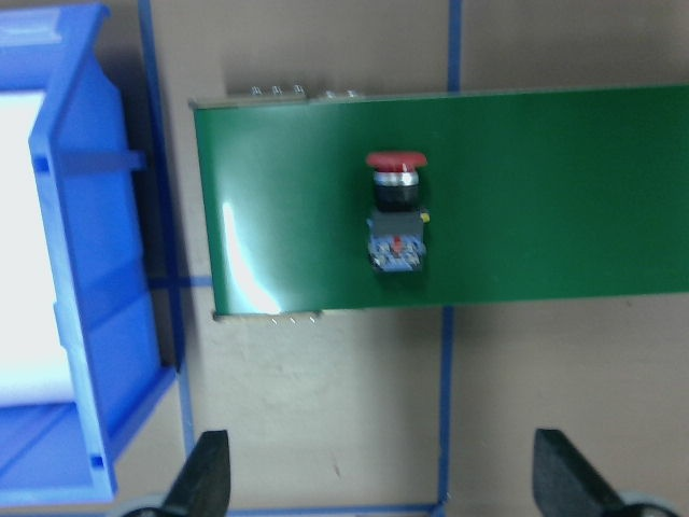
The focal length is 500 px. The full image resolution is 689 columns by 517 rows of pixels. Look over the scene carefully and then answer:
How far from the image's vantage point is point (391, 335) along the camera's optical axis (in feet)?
1.468

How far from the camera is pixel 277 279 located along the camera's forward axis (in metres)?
0.364

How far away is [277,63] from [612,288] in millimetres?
306

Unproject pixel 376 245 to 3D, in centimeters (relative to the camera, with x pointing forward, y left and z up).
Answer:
(34.6, -2.0, 1.1)

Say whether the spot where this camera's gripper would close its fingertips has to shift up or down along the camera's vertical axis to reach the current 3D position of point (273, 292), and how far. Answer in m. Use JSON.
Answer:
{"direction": "up", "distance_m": 0.034}

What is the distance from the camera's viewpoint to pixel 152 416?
1.522 ft

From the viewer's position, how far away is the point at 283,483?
481 millimetres

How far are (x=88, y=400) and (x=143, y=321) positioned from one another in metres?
0.110

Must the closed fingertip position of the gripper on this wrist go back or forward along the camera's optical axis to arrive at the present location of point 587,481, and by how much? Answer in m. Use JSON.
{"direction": "back", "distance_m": 0.045}

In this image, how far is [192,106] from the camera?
333mm

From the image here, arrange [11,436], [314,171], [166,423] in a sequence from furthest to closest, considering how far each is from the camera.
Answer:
[166,423]
[11,436]
[314,171]

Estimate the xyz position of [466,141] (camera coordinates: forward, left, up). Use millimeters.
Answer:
(342, -82, 82)

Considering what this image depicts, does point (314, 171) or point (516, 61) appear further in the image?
point (516, 61)

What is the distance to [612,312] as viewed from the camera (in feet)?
1.458

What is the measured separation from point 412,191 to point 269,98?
11.4 centimetres

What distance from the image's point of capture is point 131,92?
397mm

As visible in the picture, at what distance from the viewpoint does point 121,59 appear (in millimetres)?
392

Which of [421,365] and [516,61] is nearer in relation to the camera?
[516,61]

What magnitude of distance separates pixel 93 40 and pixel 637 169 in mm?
378

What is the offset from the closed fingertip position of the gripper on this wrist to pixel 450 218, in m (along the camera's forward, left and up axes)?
(0.194, -0.061, 0.088)

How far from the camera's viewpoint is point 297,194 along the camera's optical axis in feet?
1.148

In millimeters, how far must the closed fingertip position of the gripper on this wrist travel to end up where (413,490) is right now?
367

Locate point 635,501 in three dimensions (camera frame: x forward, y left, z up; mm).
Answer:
(486, -282, -236)

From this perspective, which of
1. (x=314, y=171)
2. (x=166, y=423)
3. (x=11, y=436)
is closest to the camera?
(x=314, y=171)

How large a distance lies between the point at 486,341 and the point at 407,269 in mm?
141

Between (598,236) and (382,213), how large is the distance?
157 millimetres
